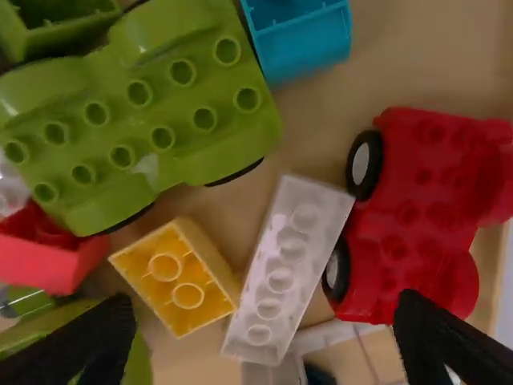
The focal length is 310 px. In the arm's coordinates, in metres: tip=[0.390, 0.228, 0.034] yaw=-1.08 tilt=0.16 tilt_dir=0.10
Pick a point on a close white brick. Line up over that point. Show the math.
Close white brick: at (286, 268)
Where the gripper would land: (258, 243)
Gap right in the image: about 0.013 m
Gap up in the image: about -0.012 m
Image right, in the arm's axes = (cos(yaw), sin(yaw)) = (cos(-1.08), sin(-1.08)) = (0.471, -0.882)
Image up, in the arm's axes = (-sin(yaw), cos(yaw)) = (0.882, 0.471)
Move = gap right * image right + gap up * image up = 0.013 * (0.471, -0.882) + (-0.012) * (0.882, 0.471) = (-0.004, -0.017) m
New position = tip + move = (0.390, 0.228) + (-0.004, -0.017) = (0.386, 0.211) m
Length of the move = sqrt((-0.004)^2 + (-0.017)^2) = 0.017 m
Already lined up (within 0.02 m)? 0.017 < 0.02, so yes
